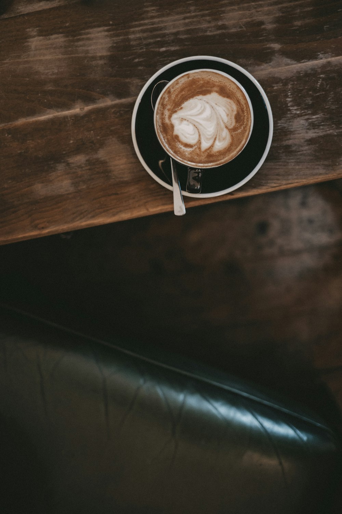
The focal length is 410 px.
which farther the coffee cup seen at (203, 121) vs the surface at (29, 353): surface at (29, 353)
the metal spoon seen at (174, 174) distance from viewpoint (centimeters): 42
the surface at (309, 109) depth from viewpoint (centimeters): 44
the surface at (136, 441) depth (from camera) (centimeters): 48
